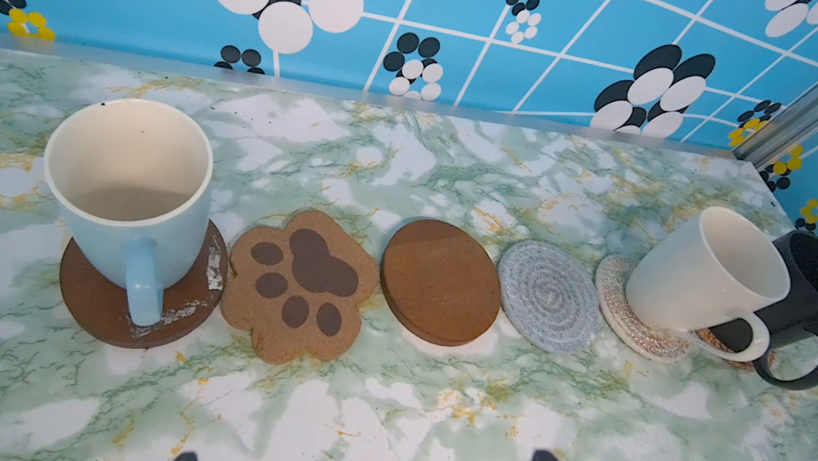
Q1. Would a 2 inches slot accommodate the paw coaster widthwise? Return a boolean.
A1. False

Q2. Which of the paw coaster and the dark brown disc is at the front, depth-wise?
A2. The dark brown disc

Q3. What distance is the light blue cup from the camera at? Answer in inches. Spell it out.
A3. Twelve inches

